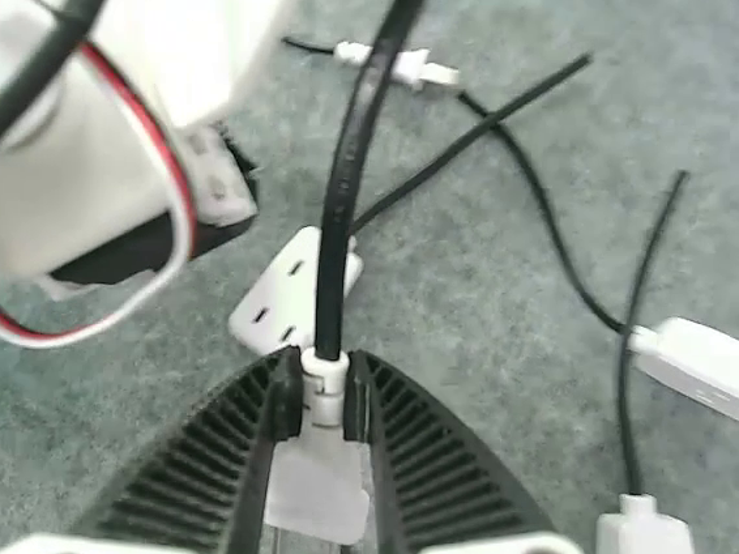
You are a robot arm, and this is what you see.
Question: Next: the white outlet socket @ <289, 293> or the point at <699, 18>, which is closer to the camera?
Answer: white outlet socket @ <289, 293>

Question: Give me the depth of the point at <114, 244>. Use cm. Leave out the unit.
Answer: 11.6

Question: What's the z-distance of the point at <470, 265> from the camera (cm)? Leave out the unit.
Answer: 25.4

